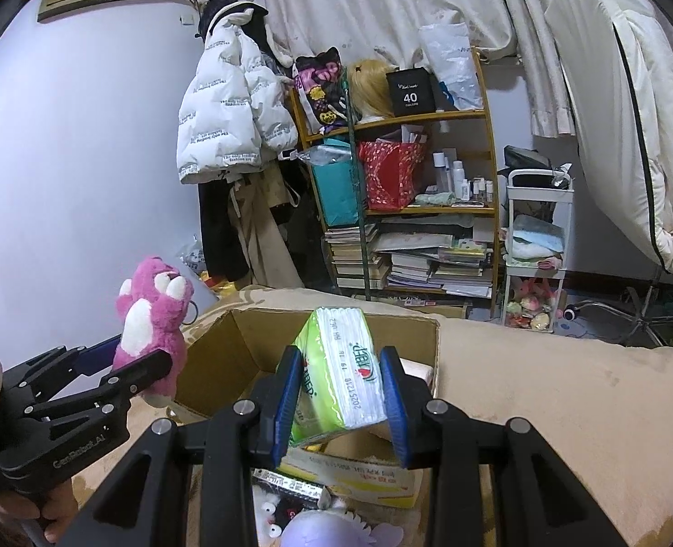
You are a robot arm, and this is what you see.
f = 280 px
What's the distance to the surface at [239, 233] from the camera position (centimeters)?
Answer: Around 113.9 centimeters
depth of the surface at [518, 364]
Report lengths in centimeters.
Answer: Around 28.9 centimeters
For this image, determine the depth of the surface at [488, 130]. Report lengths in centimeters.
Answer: Around 68.2 centimeters
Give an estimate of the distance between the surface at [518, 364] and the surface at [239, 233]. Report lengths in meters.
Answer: Around 1.103 meters
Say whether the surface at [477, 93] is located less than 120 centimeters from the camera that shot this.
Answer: Yes
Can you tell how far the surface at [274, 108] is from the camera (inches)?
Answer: Around 34.4 inches
